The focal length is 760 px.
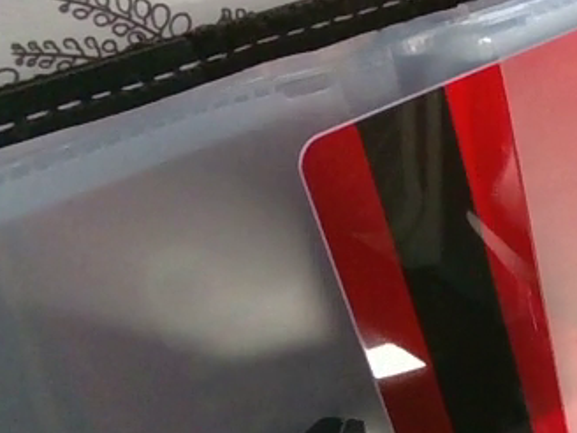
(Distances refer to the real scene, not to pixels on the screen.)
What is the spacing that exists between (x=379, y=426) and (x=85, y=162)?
0.152 feet

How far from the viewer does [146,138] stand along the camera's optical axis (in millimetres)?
83

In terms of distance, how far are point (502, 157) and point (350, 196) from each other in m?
0.02

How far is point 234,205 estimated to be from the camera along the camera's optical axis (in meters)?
0.09

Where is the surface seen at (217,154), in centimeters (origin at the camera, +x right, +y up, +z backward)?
(-0.7, 0.7, -8.4)

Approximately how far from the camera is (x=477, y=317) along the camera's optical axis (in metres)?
0.09

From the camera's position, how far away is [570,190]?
9.3cm

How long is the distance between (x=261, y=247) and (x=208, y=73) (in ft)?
0.06

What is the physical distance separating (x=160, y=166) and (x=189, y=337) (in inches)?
0.76

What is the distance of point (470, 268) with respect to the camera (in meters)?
0.09

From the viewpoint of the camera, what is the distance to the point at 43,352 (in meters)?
0.09

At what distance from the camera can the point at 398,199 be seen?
87mm

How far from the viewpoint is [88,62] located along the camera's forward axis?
0.08 metres

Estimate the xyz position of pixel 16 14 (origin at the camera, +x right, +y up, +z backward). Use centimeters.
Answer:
(-2.5, 2.0, -8.1)

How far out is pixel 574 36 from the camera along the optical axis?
3.44 inches

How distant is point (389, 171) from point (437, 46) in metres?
0.01

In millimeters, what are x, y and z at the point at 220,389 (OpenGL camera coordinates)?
(-7, -20, -91)
